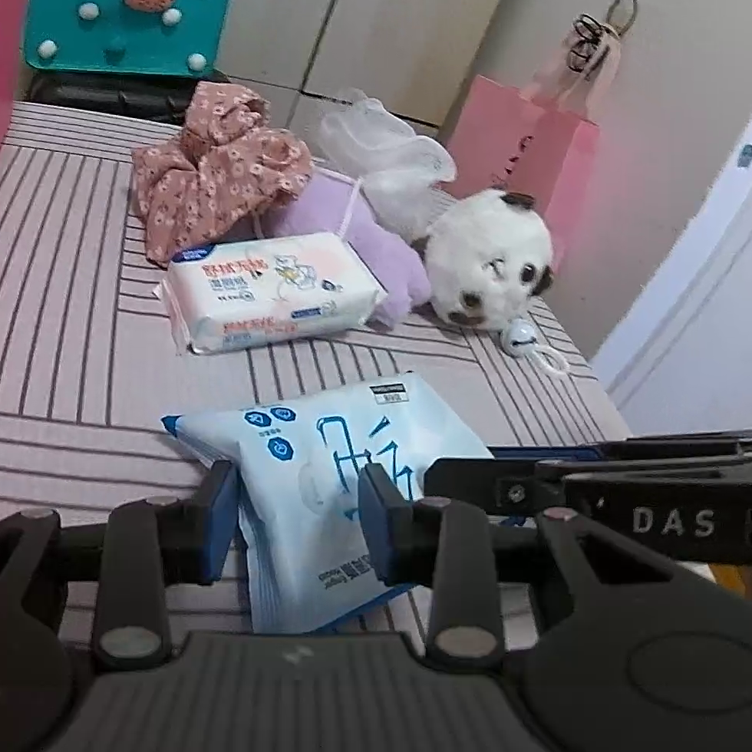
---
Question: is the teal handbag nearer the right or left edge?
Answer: left

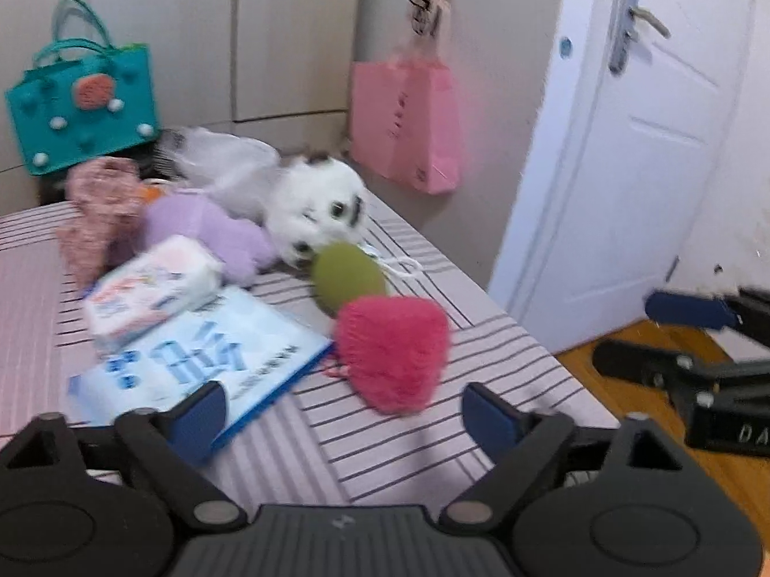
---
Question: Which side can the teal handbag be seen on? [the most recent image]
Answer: left

